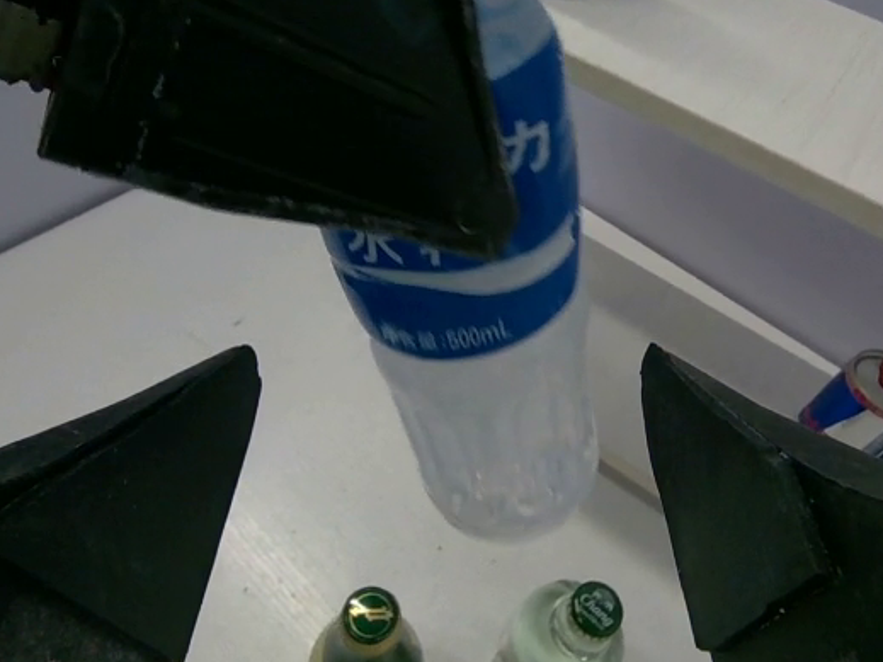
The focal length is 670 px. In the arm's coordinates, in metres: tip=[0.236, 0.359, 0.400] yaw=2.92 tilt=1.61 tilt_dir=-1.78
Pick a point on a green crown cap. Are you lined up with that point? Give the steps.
Green crown cap: at (594, 603)
Going straight down, the gripper lands at: (446, 363)
Offset right in the picture ~ 0.094 m
Offset up in the picture ~ 0.020 m (measured parallel to the ground, though from here the point appears below the landing spot)
Picture right, in the arm's axes = (cos(yaw), sin(yaw)) = (cos(2.92), sin(2.92)) = (-0.976, 0.220)
Picture up, in the arm's axes = (-sin(yaw), cos(yaw)) = (-0.220, -0.976)
Move = offset right * picture right + offset up * picture up = 0.094 * (-0.976, 0.220) + 0.020 * (-0.220, -0.976) = (-0.096, 0.001) m
Goal = tip + move = (0.236, 0.359) + (-0.096, 0.001) = (0.140, 0.360) m
Length of the move = sqrt((-0.096)**2 + 0.001**2) = 0.096 m
Lined up (within 0.02 m)? 0.096 >= 0.02, so no
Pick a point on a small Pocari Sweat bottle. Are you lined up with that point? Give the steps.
Small Pocari Sweat bottle: at (477, 342)
Going straight down, the gripper lands at: (446, 363)
Offset right in the picture ~ 0.007 m
Offset up in the picture ~ 0.003 m
Picture right, in the arm's axes = (cos(yaw), sin(yaw)) = (cos(2.92), sin(2.92)) = (-0.976, 0.220)
Picture up, in the arm's axes = (-sin(yaw), cos(yaw)) = (-0.220, -0.976)
Move = offset right * picture right + offset up * picture up = 0.007 * (-0.976, 0.220) + 0.003 * (-0.220, -0.976) = (-0.007, -0.001) m
Goal = tip + move = (0.236, 0.359) + (-0.007, -0.001) = (0.229, 0.358) m
Length of the move = sqrt((-0.007)**2 + (-0.001)**2) = 0.007 m
Lined up (within 0.02 m)? 0.007 < 0.02, so yes
